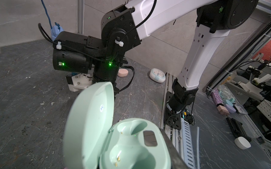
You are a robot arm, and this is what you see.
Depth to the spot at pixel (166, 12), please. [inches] 6.8 inches.
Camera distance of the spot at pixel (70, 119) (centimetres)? 5.1 centimetres.
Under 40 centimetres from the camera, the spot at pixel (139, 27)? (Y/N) Y.
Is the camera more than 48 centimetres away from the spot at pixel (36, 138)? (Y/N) N.
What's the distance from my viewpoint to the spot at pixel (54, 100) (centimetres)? 32.9 centimetres.
